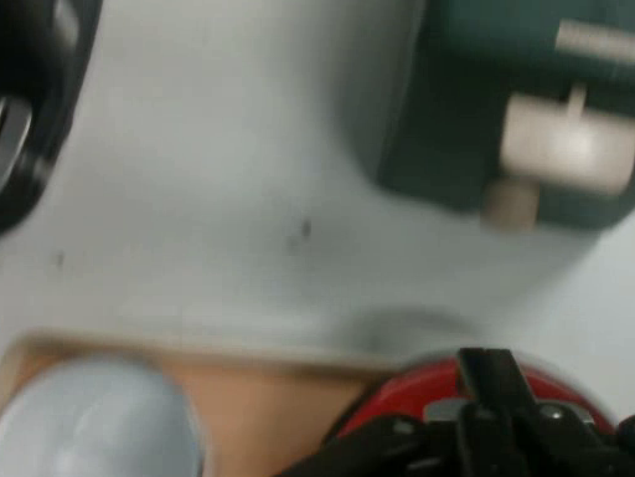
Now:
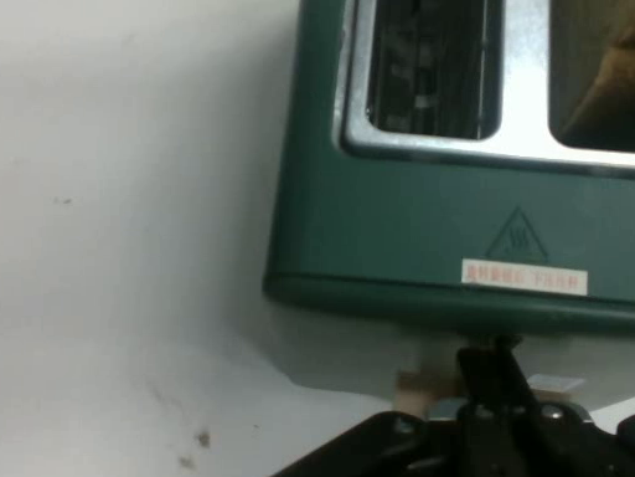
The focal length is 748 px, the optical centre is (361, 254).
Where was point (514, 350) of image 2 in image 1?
[582, 107]
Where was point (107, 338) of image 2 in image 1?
[229, 149]
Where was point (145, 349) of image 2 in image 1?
[260, 160]
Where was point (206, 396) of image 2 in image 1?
[307, 199]
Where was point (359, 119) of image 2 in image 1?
out of view
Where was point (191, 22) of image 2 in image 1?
out of view
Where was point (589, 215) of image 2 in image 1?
out of view
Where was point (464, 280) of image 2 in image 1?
[558, 41]
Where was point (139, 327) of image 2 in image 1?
[255, 143]
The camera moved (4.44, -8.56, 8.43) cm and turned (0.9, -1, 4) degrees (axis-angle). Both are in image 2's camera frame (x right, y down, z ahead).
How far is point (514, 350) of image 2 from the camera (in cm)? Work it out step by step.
Same point in image 1: (582, 107)
Lens distortion: small
With the camera's turn undone = (582, 107) rotated by (-0.9, 1, -4) degrees = (585, 103)
Parallax in y = 103 - 350 = -247 px
Pixels from centre = 103 - 254 = -151 px
Depth = (focal length · move down - pixels from centre · move ahead) / parallax = (748 · (-8.56) - (-151) · 8.43) / (-247) = (-6402.88 - (-1272.93)) / (-247) = -5129.95 / (-247) = 20.8 cm
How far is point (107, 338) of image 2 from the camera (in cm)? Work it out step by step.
Same point in image 1: (229, 149)
Lens distortion: small
With the camera's turn undone = (229, 149) rotated by (-0.9, 1, -4) degrees = (236, 170)
Parallax in y = 170 - 338 = -168 px
Pixels from centre = 170 - 254 = -84 px
Depth = (focal length · move down - pixels from centre · move ahead) / parallax = (748 · (-8.56) - (-84) · 8.43) / (-168) = (-6402.88 - (-708.12)) / (-168) = -5694.76 / (-168) = 33.9 cm
